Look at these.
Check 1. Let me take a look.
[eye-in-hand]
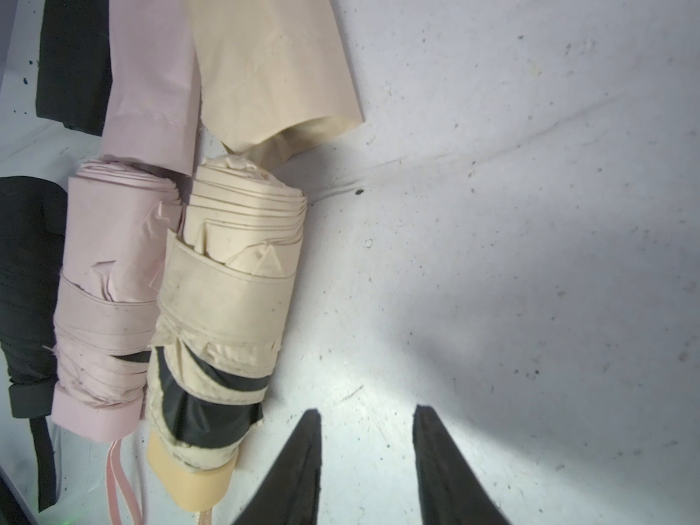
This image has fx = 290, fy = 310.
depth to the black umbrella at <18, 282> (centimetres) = 22
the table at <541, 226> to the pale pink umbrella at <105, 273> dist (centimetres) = 22
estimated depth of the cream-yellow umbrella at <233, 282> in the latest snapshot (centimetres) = 12
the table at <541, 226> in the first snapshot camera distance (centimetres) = 11
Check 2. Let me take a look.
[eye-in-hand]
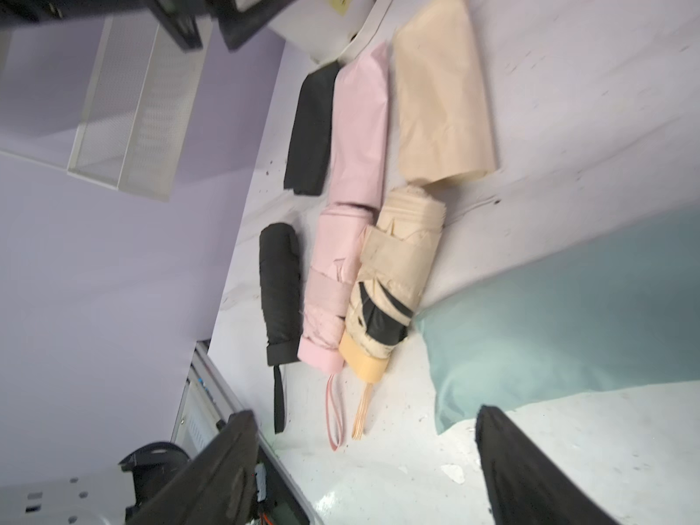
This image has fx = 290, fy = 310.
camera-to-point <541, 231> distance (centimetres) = 20
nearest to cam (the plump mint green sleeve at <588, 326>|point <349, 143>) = plump mint green sleeve at <588, 326>
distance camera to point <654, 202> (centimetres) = 16
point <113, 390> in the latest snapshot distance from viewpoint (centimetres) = 56
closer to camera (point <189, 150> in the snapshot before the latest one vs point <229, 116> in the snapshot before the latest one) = point <229, 116> in the snapshot before the latest one
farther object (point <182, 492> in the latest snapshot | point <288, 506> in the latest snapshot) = point <288, 506> in the latest snapshot
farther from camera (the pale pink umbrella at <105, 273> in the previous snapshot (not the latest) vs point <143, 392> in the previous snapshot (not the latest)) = point <143, 392> in the previous snapshot (not the latest)
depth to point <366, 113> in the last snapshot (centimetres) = 32
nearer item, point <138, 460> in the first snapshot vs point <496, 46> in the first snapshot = point <496, 46> in the first snapshot
